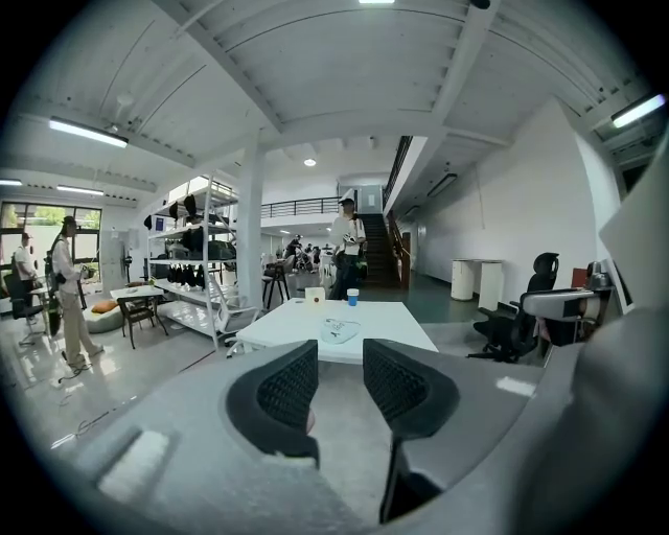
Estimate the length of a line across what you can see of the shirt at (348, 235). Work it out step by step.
Actual span ≈ 49.4 cm
Opposite edges: (330, 233), (365, 238)
Span in pixels = √((365 - 330)² + (238 - 233)²) = 35 px
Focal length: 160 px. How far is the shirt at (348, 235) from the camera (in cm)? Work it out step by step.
Distance = focal length × actual span / span in pixels = 160 × 49.4 / 35 = 225.8 cm
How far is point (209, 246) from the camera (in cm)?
152.3
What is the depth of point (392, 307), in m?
0.934
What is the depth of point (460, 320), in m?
1.662
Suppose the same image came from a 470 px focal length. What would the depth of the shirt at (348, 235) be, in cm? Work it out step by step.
Distance = focal length × actual span / span in pixels = 470 × 49.4 / 35 = 663.4 cm
